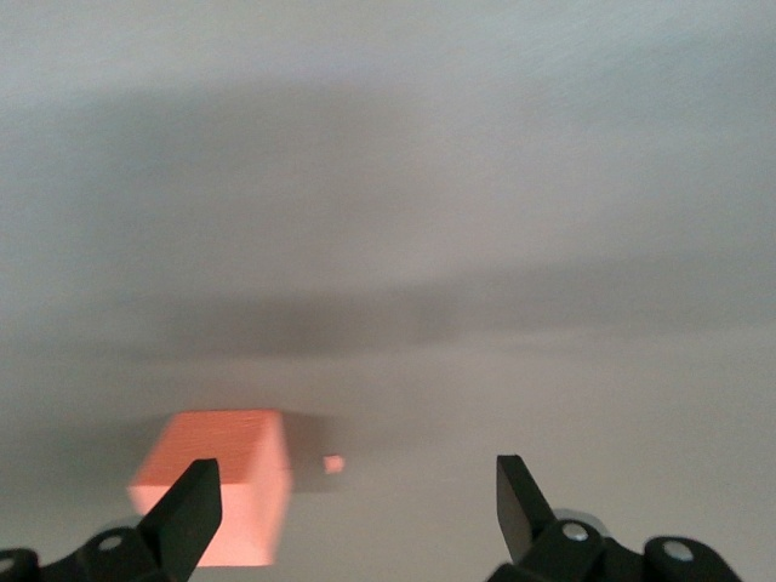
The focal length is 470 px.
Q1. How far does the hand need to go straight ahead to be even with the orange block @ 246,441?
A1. 10 centimetres

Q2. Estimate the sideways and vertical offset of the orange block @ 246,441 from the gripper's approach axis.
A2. 7 centimetres left / 4 centimetres down

